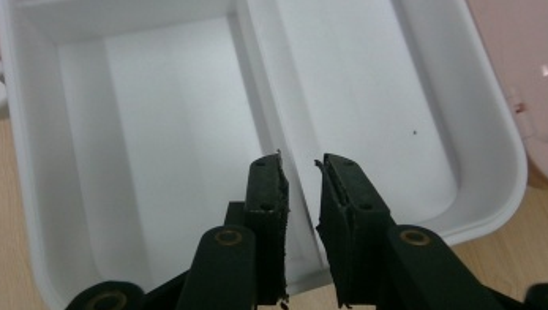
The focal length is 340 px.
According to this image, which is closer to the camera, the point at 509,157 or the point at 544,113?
the point at 509,157

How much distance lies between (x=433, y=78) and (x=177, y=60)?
0.103 m

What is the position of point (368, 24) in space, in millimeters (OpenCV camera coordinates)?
(41, -56, 148)

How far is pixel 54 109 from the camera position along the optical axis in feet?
0.339

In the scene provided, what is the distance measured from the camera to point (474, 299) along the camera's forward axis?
0.052m

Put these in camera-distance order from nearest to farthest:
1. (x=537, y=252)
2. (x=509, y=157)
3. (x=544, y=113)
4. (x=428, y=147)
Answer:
(x=509, y=157) → (x=428, y=147) → (x=544, y=113) → (x=537, y=252)

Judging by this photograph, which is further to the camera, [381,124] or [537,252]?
[537,252]

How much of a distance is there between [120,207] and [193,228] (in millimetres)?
34

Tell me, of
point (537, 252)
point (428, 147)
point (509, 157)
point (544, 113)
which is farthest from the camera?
point (537, 252)

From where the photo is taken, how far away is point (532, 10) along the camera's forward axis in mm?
181

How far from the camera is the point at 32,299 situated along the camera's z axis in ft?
0.675

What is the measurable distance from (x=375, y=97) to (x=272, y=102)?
0.044 meters

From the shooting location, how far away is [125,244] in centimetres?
10.7

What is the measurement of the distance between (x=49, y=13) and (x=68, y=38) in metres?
0.025

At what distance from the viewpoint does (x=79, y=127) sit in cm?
12.9

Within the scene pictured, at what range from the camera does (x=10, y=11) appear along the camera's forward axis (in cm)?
10.8

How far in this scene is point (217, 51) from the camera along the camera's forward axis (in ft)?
0.453

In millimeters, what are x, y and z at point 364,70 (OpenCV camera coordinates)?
(37, -35, 144)

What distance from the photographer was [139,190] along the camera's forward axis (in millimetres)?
127

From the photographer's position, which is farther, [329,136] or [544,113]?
[544,113]

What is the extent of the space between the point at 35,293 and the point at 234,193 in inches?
6.93

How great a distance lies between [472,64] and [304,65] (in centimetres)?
6.2

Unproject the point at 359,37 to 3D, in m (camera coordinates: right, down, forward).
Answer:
(0.036, -0.050, 0.146)
